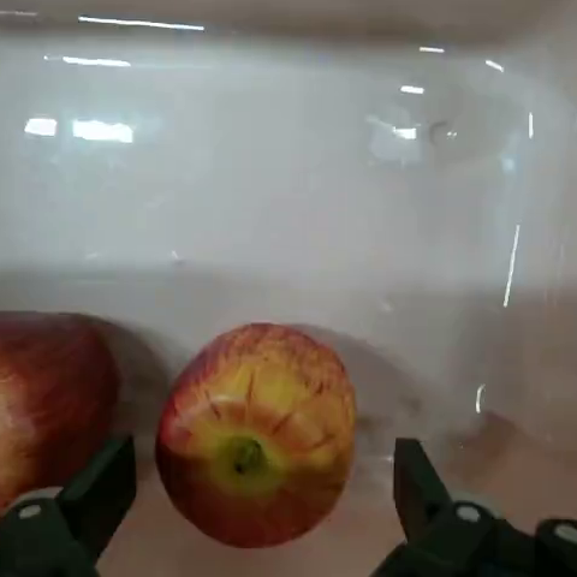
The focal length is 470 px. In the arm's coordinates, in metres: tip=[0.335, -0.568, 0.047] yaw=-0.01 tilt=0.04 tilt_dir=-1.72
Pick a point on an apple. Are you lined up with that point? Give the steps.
Apple: pixel (256, 435)
Where the gripper would land: (267, 446)
Gap right in the image ≈ -0.001 m
Gap up in the image ≈ 0.012 m
Image right, in the arm's axes = (cos(yaw), sin(yaw)) = (cos(-0.01), sin(-0.01)) = (1.000, -0.010)
Image up, in the arm's axes = (-sin(yaw), cos(yaw)) = (0.010, 1.000)
Move = gap right · image right + gap up · image up = -0.001 · (1.000, -0.010) + 0.012 · (0.010, 1.000) = (-0.001, 0.012) m
Target = tip + move = (0.335, -0.568) + (-0.001, 0.012) = (0.334, -0.556) m
Length of the move = √((-0.001)² + 0.012²) = 0.012 m
Lined up (within 0.02 m)? 0.012 < 0.02, so yes
